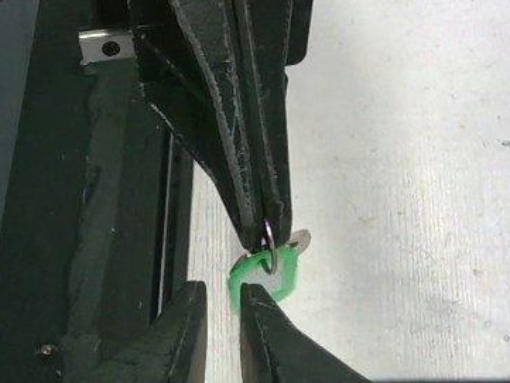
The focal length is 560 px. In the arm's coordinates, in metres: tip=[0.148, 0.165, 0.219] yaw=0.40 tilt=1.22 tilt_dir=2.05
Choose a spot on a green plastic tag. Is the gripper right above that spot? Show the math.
Green plastic tag: pixel (280, 283)
Going straight down, the gripper lands at: (301, 371)
Gap right in the image ≈ 0.016 m, ignoring height (the point only appears left of the landing spot because of the viewpoint)
Gap up in the image ≈ 0.005 m
Image right, in the arm's axes = (cos(yaw), sin(yaw)) = (cos(0.40), sin(0.40)) = (0.921, 0.389)
Image up, in the arm's axes = (-sin(yaw), cos(yaw)) = (-0.389, 0.921)
Move = gap right × image right + gap up × image up = 0.016 × (0.921, 0.389) + 0.005 × (-0.389, 0.921) = (0.013, 0.011) m
Target = tip + move = (0.148, 0.165) + (0.013, 0.011) = (0.161, 0.176) m
Distance to move = √(0.013² + 0.011²) = 0.017 m
Lined up (within 0.02 m)? 0.017 < 0.02, so yes
